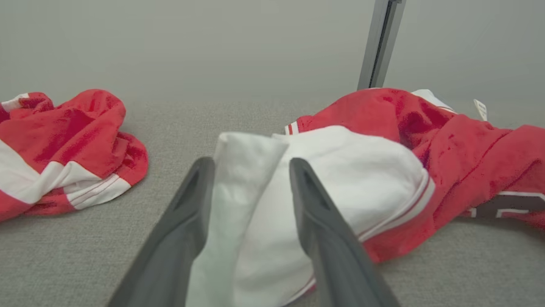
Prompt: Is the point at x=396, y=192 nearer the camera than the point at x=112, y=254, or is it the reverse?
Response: point at x=396, y=192

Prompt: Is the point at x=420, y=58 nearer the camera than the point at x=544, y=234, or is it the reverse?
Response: point at x=544, y=234

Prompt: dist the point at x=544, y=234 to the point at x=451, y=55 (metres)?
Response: 0.609

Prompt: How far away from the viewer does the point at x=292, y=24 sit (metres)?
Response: 0.664

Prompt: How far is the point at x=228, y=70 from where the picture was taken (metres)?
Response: 0.716

